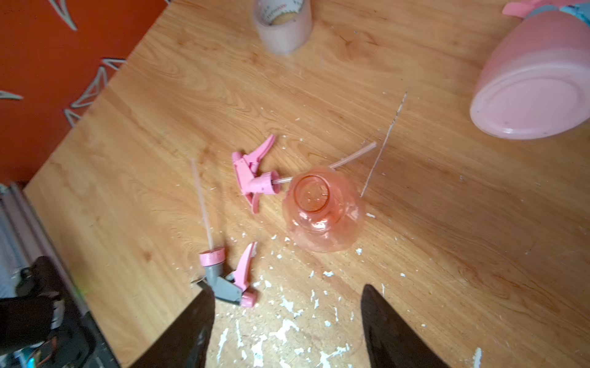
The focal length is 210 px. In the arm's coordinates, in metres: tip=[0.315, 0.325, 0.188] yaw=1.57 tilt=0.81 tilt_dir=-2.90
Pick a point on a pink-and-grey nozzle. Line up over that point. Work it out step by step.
Pink-and-grey nozzle: pixel (226, 281)
Spot straight below the gripper: (323, 269)
Error right in the picture ~ -0.120 m
Error up in the picture ~ -0.015 m
Picture right, in the arm's axes = (cos(yaw), sin(yaw)) = (cos(1.57), sin(1.57)) = (0.001, 1.000)
Picture up, in the arm's axes = (-sin(yaw), cos(yaw)) = (-1.000, 0.001)
Move = error right * picture right + error up * picture up = -0.120 * (0.001, 1.000) + (-0.015) * (-1.000, 0.001) = (0.015, -0.120) m
New position = tip + move = (0.315, 0.325) + (0.015, -0.120) = (0.330, 0.205) m
Distance to move = sqrt(0.015**2 + (-0.120)**2) = 0.121 m
Lined up before moving (within 0.02 m)? 0.121 >= 0.02, so no
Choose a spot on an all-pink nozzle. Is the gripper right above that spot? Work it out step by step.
All-pink nozzle: pixel (255, 178)
Spot straight below the gripper: (323, 269)
Error right in the picture ~ -0.087 m
Error up in the picture ~ 0.109 m
Picture right, in the arm's axes = (cos(yaw), sin(yaw)) = (cos(1.57), sin(1.57)) = (0.001, 1.000)
Picture up, in the arm's axes = (-sin(yaw), cos(yaw)) = (-1.000, 0.001)
Move = error right * picture right + error up * picture up = -0.087 * (0.001, 1.000) + 0.109 * (-1.000, 0.001) = (-0.109, -0.087) m
New position = tip + move = (0.315, 0.325) + (-0.109, -0.087) = (0.206, 0.238) m
Distance to move = sqrt((-0.109)**2 + (-0.087)**2) = 0.139 m
Lined up (within 0.02 m)? 0.139 >= 0.02, so no
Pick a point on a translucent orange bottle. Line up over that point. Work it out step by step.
Translucent orange bottle: pixel (322, 210)
Spot straight below the gripper: (323, 269)
Error right in the picture ~ 0.012 m
Error up in the picture ~ 0.046 m
Picture right, in the arm's axes = (cos(yaw), sin(yaw)) = (cos(1.57), sin(1.57)) = (0.001, 1.000)
Picture up, in the arm's axes = (-sin(yaw), cos(yaw)) = (-1.000, 0.001)
Move = error right * picture right + error up * picture up = 0.012 * (0.001, 1.000) + 0.046 * (-1.000, 0.001) = (-0.046, 0.012) m
New position = tip + move = (0.315, 0.325) + (-0.046, 0.012) = (0.269, 0.337) m
Distance to move = sqrt((-0.046)**2 + 0.012**2) = 0.048 m
Lined up before moving (within 0.02 m)? 0.048 >= 0.02, so no
